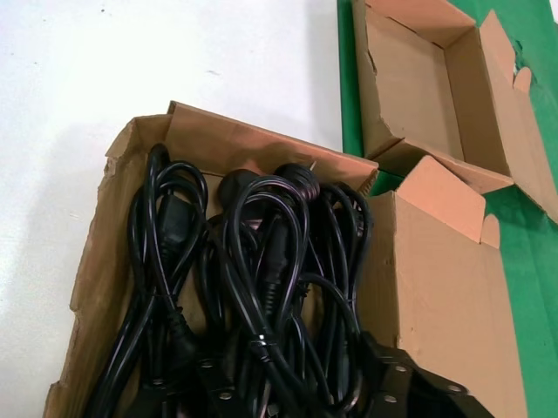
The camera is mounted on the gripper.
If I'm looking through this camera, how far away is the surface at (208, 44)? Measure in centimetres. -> I'd estimate 31.4 cm.
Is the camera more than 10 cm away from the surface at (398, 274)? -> yep
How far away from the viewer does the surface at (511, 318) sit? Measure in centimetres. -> Maybe 38.6 cm.
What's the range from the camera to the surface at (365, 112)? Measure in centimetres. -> 35.1 cm, roughly.
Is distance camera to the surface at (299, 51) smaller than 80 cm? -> yep
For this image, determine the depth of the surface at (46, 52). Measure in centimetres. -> 24.3 cm, roughly.
